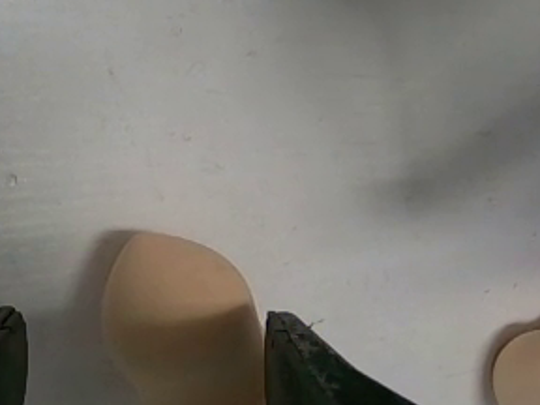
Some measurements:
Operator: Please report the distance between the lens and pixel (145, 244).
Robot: About 155 mm
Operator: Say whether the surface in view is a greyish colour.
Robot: Yes, it's greyish.
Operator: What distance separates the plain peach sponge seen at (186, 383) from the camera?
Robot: About 150 mm
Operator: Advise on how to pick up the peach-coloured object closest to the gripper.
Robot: Grip it gently by its opposite sides, in case it is soft and marks easily.
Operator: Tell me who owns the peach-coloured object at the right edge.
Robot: I can't tell who owns it from the photo.
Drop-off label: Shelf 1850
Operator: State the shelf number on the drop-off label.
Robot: The drop-off label says shelf 1850.
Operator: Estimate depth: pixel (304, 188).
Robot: About 191 mm
